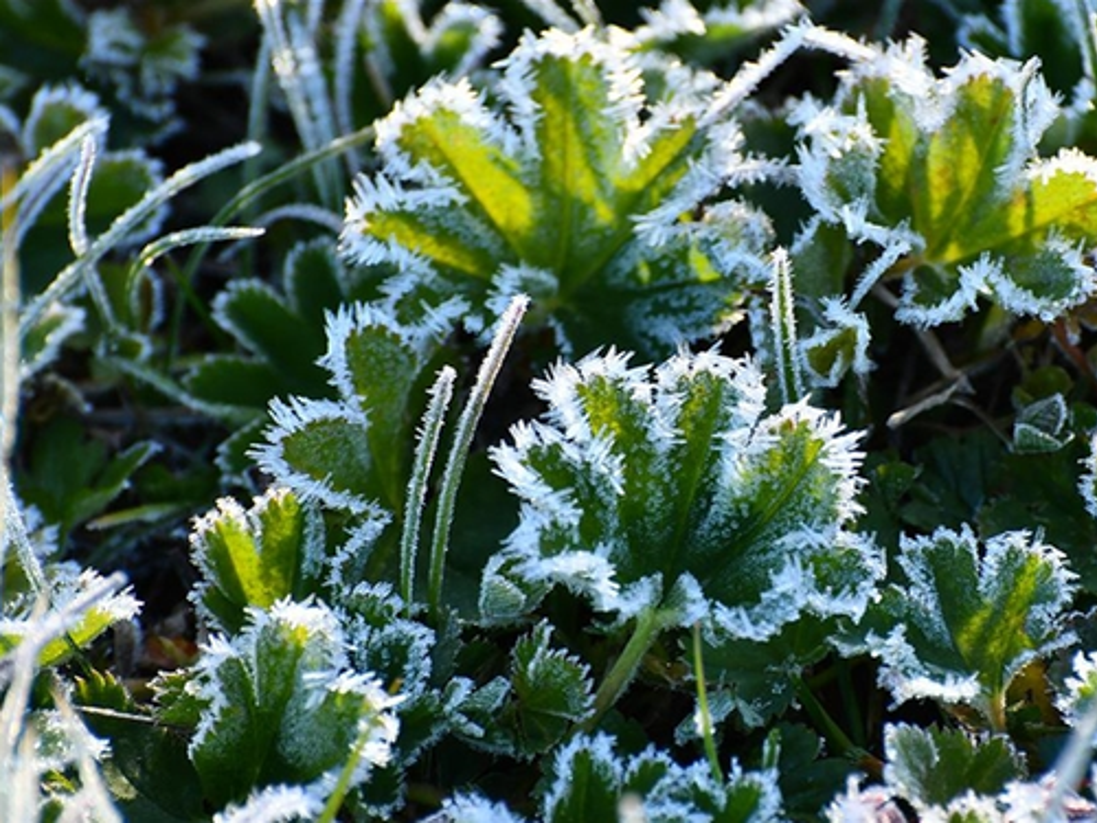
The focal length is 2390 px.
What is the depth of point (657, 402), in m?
0.270
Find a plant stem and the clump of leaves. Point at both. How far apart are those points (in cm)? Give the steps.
Plant stem: at (466, 442), depth ≈ 27.0 cm
Clump of leaves: at (562, 198), depth ≈ 30.7 cm
Difference across the image ≈ 3.2 cm
Depth difference = 30.7 - 27.0 = 3.7 cm
Distance = sqrt(difference across the image^2 + depth difference^2) = sqrt(3.2^2 + 3.7^2) = 4.9 cm
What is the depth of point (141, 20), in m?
0.392
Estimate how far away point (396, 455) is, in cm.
29.6
